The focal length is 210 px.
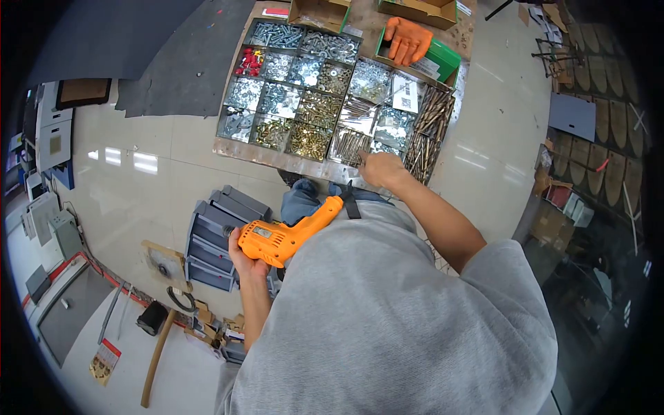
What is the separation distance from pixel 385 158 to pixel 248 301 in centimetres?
43.2

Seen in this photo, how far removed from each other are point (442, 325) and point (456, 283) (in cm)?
6.8

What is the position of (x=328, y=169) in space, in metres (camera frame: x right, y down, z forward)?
(-0.011, -0.089, 0.596)

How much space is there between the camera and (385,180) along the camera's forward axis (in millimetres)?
421

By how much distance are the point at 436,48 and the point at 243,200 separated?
1.205 metres

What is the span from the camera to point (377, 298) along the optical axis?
200 millimetres

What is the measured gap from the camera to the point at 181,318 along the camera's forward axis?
170.2 centimetres

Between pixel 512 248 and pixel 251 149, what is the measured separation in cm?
63.7

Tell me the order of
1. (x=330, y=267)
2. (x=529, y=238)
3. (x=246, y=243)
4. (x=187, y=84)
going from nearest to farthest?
(x=330, y=267)
(x=246, y=243)
(x=187, y=84)
(x=529, y=238)

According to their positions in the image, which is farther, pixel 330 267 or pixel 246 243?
pixel 246 243

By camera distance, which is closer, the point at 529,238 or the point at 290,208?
the point at 290,208

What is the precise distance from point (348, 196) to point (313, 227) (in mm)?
119

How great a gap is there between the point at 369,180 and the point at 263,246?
263 millimetres

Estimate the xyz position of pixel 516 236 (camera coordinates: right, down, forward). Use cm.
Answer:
(192.3, 36.8, 160.1)

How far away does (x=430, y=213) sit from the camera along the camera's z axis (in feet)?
1.156

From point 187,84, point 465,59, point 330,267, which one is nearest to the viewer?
point 330,267

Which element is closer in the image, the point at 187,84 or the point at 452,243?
the point at 452,243

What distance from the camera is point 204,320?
5.285 ft

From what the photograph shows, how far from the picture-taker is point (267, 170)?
47.98 inches

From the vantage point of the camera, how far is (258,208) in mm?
1237

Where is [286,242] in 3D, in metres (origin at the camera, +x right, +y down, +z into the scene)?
(-0.091, 0.081, 0.404)

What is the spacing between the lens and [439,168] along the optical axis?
330.9cm

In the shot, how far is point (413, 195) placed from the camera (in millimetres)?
378
